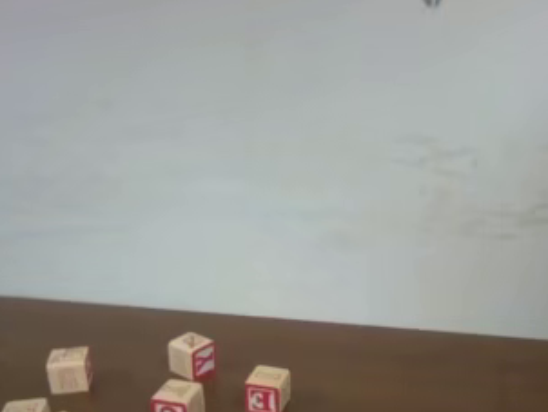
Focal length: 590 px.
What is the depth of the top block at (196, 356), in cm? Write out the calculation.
Actual size ≈ 4.1 cm
Opposite edges: (169, 356), (215, 356)
Apparent size = 215 - 169 = 46 px
Depth = focal length * actual size / apparent size = 590 * 4.1 / 46 = 52.6 cm
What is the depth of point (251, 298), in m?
0.67
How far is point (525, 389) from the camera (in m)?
0.55
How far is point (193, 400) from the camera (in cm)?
46.3
